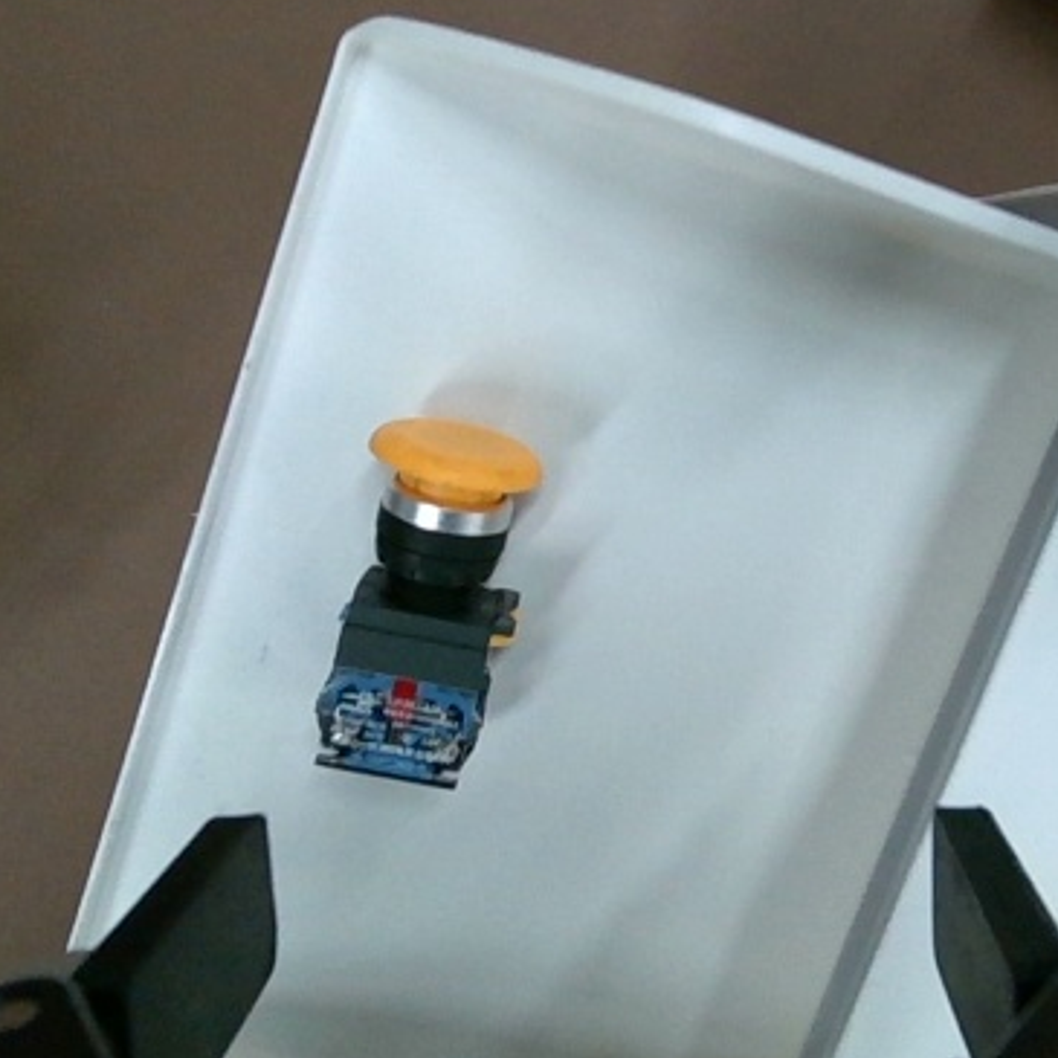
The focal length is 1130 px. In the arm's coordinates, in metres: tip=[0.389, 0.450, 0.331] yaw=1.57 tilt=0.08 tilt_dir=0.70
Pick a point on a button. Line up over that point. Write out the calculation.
Button: pixel (442, 563)
Where the gripper would land: (602, 582)
Offset right in the image ≈ -0.034 m
Offset up in the image ≈ 0.015 m
Image right, in the arm's axes = (cos(yaw), sin(yaw)) = (cos(1.57), sin(1.57)) = (0.001, 1.000)
Image up, in the arm's axes = (-sin(yaw), cos(yaw)) = (-1.000, 0.001)
Move = offset right * image right + offset up * image up = -0.034 * (0.001, 1.000) + 0.015 * (-1.000, 0.001) = (-0.015, -0.034) m
Goal = tip + move = (0.389, 0.450) + (-0.015, -0.034) = (0.374, 0.416) m
Length of the move = sqrt((-0.015)^2 + (-0.034)^2) = 0.037 m
Lined up before the move (within 0.02 m)? 0.037 >= 0.02, so no
